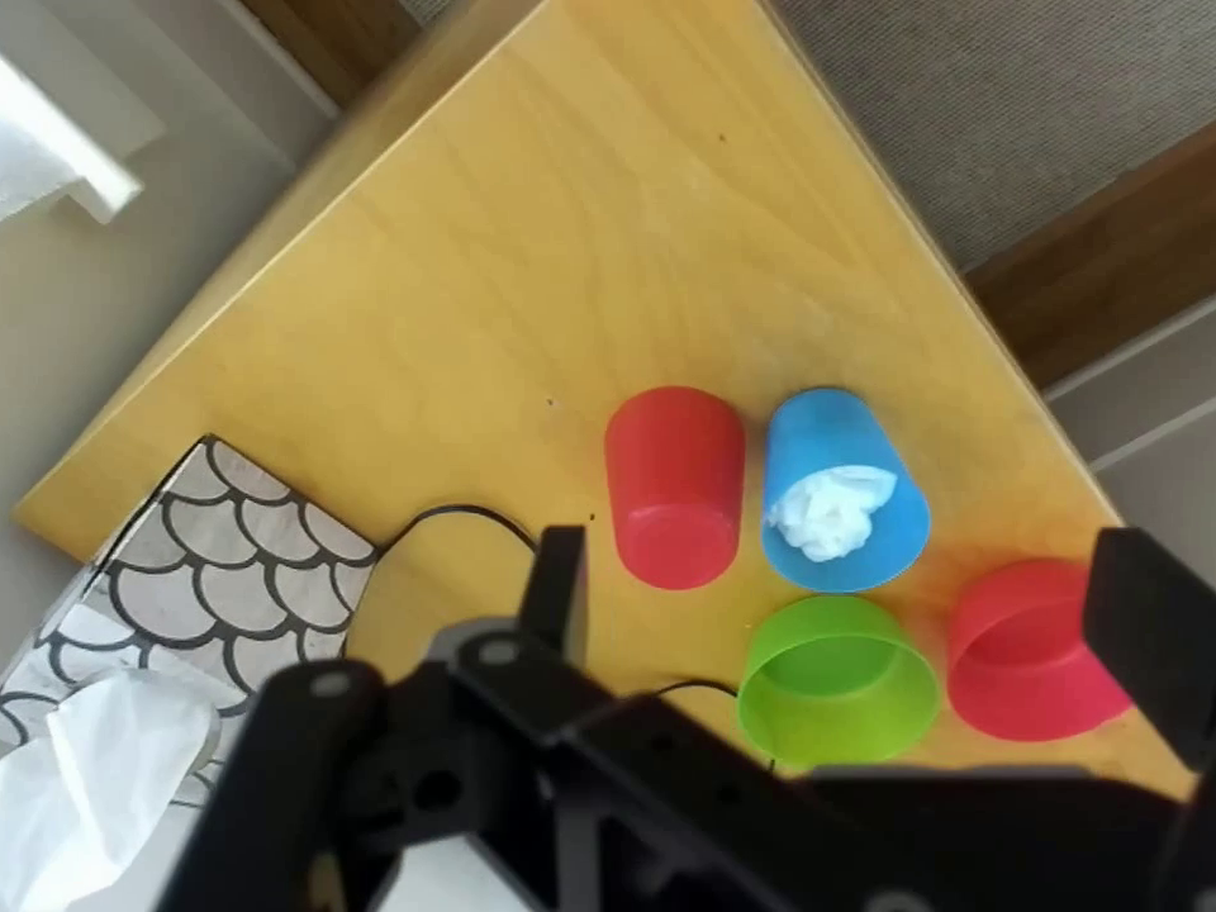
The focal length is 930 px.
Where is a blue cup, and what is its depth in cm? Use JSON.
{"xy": [822, 424], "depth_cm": 43.3}
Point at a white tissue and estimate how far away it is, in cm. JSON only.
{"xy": [113, 766], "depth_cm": 37.6}
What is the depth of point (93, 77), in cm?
75.6
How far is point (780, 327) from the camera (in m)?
0.45
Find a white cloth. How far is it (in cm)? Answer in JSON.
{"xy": [832, 513], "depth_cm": 44.7}
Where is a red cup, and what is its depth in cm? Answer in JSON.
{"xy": [677, 462], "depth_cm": 43.0}
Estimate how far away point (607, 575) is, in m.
0.55
